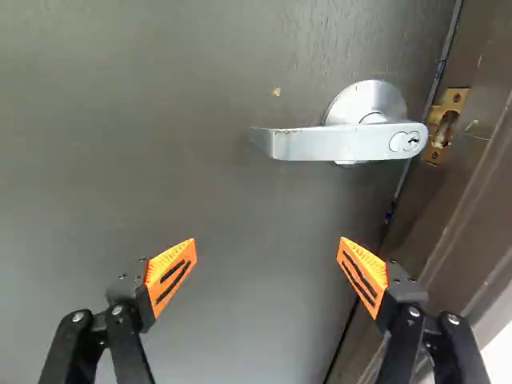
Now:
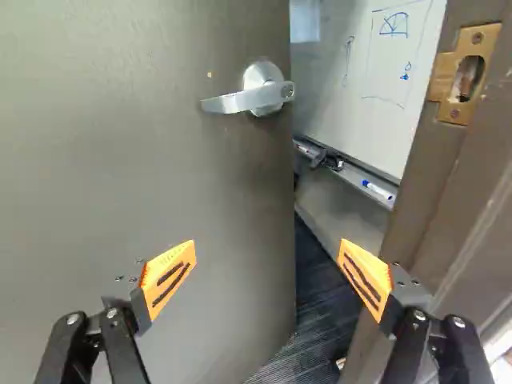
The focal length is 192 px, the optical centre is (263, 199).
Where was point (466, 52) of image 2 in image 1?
[449, 107]
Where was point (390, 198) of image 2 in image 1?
hidden
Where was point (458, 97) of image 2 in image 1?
[442, 142]
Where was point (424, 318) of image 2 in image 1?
on the gripper
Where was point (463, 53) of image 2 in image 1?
[446, 107]
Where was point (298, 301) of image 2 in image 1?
hidden
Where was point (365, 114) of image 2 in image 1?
hidden
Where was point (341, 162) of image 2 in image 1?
hidden
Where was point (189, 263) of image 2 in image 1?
moved
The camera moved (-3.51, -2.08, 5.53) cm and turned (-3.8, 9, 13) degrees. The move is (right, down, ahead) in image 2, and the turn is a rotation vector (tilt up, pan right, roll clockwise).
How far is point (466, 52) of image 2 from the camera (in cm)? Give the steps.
Same point in image 1: (449, 107)
Lens distortion: too large to triangulate
Depth ≈ 14.0 cm
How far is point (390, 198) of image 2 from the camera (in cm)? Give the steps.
Same point in image 1: hidden, so can't triangulate
Depth ≈ 60.1 cm
